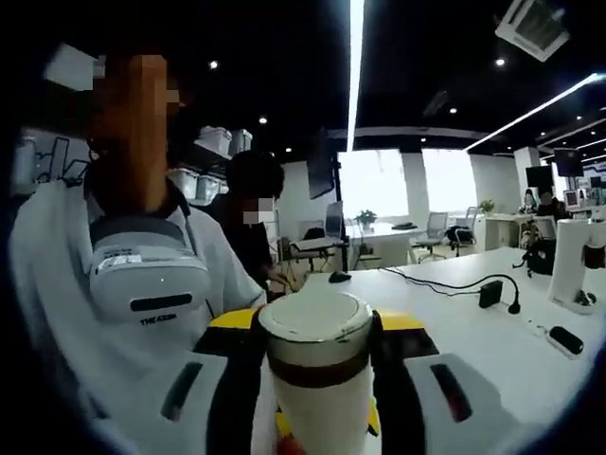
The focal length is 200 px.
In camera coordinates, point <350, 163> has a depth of 16.0 feet.
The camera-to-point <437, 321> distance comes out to 1.2 feet.
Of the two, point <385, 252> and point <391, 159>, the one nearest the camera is point <385, 252>.
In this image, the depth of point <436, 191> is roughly 14.7 feet.
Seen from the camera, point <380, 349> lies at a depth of 0.2 feet.
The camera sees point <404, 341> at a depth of 0.2 feet.
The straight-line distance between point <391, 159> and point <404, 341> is 17.5 feet.
